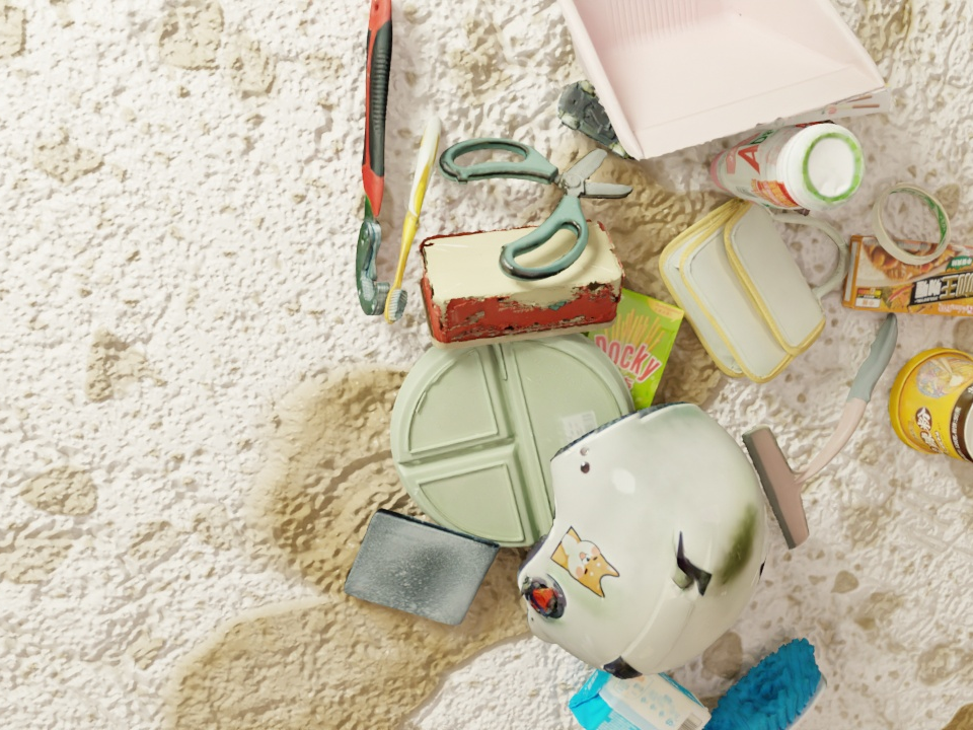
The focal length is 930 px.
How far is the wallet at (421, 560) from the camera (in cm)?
86.6
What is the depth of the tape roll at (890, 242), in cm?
94.7
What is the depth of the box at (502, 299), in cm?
80.6
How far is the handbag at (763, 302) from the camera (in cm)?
91.0
